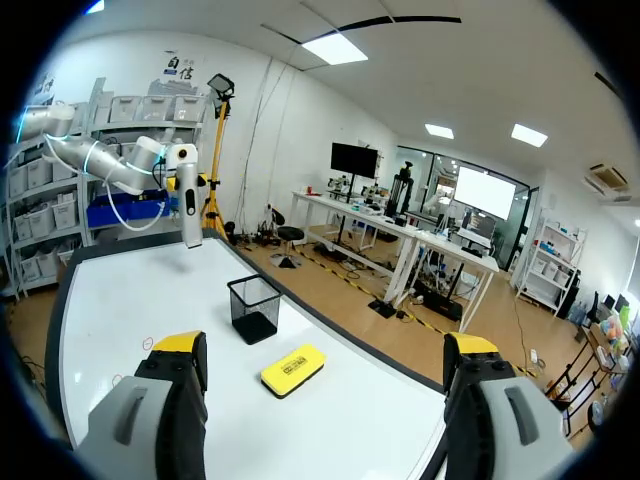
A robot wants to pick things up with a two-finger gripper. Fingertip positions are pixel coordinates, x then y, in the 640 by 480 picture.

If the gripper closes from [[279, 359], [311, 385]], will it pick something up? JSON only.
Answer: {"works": true}

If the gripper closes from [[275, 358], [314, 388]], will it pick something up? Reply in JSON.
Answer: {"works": true}

